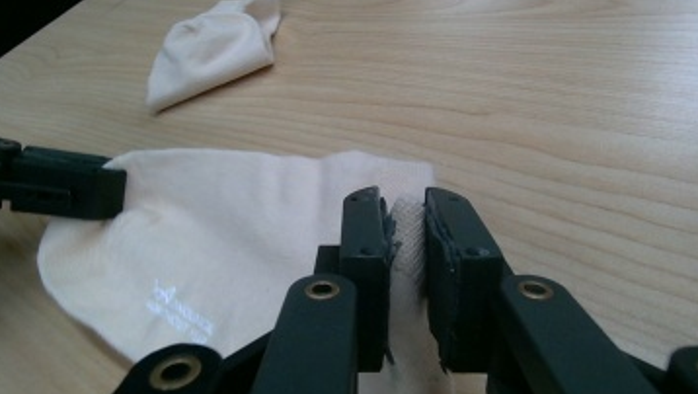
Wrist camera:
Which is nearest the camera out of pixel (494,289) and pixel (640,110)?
pixel (494,289)

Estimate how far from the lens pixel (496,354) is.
73 millimetres

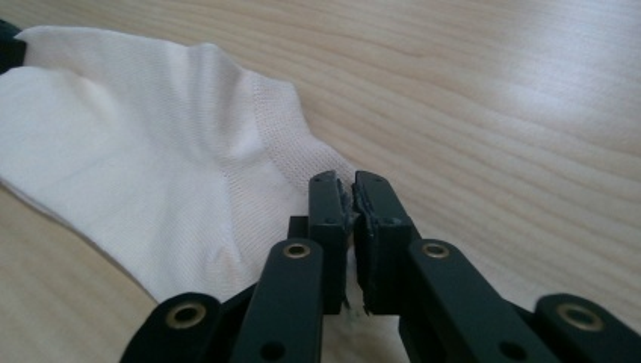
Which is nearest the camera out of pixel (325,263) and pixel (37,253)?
pixel (325,263)

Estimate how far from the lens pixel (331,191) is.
88 millimetres

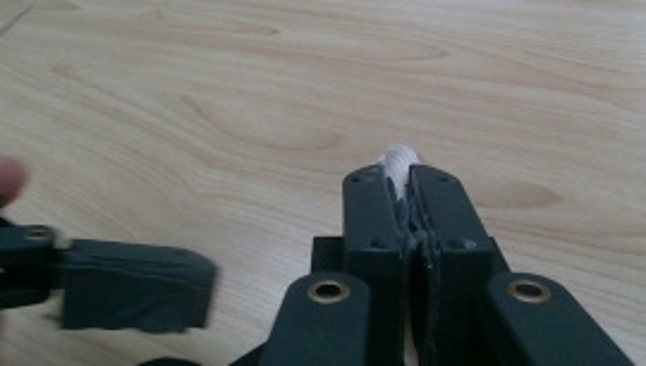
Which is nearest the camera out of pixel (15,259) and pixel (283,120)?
pixel (15,259)

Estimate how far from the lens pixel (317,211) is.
209 millimetres

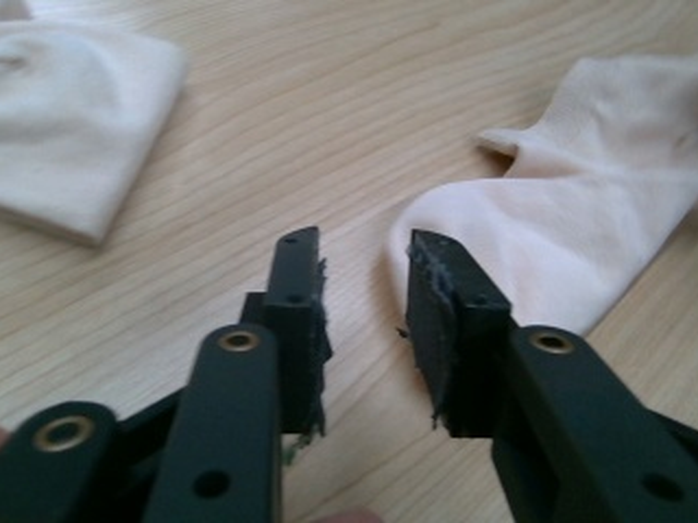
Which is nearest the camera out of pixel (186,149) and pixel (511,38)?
pixel (186,149)

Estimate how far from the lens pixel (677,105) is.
191 millimetres

